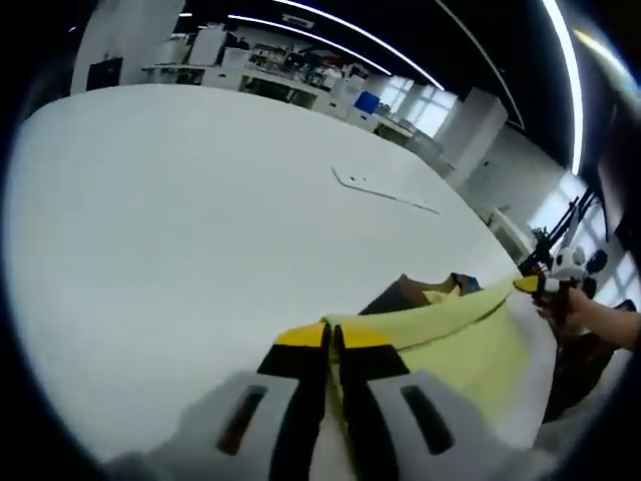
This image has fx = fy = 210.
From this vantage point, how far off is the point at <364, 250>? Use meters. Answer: 0.242
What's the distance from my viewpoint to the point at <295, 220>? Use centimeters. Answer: 22.9
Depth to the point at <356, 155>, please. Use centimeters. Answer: 50.7
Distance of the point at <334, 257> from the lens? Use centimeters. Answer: 21.2
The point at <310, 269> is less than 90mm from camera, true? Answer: no
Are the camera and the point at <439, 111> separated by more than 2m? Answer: yes
